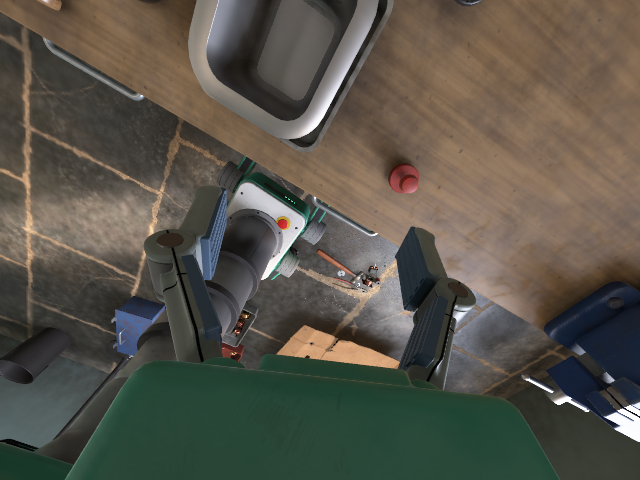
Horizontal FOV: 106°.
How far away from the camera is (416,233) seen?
4.95 inches

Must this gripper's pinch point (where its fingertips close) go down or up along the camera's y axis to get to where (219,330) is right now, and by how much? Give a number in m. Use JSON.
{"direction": "down", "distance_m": 0.028}

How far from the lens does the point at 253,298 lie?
4.785ft

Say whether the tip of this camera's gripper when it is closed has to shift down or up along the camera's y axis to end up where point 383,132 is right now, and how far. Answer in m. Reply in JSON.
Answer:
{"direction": "up", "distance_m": 0.123}

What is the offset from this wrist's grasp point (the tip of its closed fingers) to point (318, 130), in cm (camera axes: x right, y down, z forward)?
(-0.1, -12.6, 16.1)

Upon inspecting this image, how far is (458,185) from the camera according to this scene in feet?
1.018

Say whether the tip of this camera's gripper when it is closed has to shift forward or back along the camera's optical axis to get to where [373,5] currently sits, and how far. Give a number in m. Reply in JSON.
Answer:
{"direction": "forward", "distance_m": 0.046}

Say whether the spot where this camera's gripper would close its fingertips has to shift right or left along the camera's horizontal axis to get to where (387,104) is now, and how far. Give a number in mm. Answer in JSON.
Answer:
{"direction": "right", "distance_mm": 77}

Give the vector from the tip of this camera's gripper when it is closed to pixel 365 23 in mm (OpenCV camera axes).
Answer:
(34, -155, 51)

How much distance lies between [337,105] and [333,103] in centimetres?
3.7

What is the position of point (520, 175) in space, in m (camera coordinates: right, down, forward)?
(0.248, -0.080, 0.300)

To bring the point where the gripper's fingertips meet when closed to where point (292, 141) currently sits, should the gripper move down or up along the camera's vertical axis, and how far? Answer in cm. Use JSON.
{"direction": "up", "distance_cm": 10.3}

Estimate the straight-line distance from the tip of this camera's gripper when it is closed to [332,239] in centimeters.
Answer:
111.3

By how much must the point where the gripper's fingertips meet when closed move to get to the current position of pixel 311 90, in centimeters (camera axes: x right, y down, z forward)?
(-0.9, -15.9, 13.9)

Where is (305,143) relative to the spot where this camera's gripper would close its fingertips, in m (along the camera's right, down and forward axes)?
(-0.017, -0.112, 0.164)

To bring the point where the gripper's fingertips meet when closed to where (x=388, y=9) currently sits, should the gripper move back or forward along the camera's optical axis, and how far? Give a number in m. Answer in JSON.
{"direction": "forward", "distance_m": 0.080}

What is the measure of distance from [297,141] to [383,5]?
0.469ft

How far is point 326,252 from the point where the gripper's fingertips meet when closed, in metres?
1.152

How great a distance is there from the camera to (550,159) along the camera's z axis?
0.949ft
